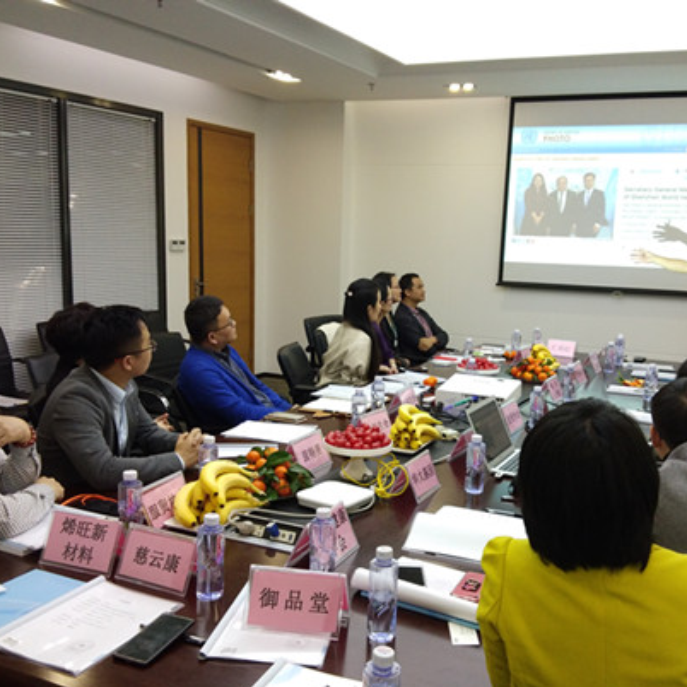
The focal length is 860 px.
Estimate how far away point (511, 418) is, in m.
3.369
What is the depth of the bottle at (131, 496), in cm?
211.3
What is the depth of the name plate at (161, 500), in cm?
230.7
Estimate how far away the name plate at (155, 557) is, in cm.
189.3
